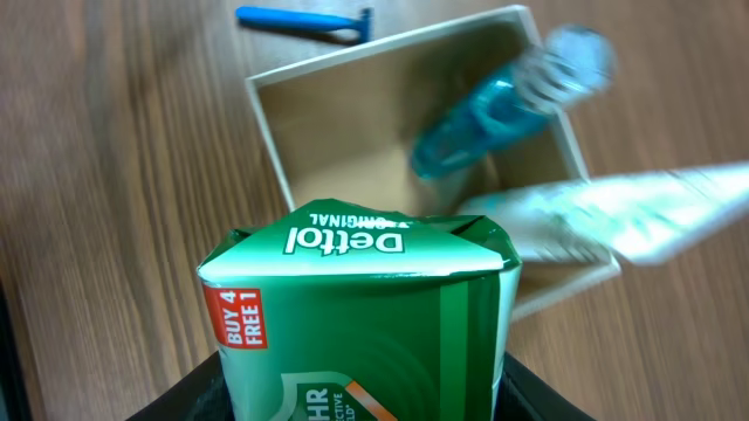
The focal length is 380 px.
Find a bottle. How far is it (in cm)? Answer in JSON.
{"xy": [557, 74], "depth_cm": 16.8}
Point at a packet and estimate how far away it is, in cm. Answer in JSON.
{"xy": [359, 294], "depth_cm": 5.7}
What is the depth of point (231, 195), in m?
0.309
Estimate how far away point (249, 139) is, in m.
0.313
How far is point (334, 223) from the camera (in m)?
0.072
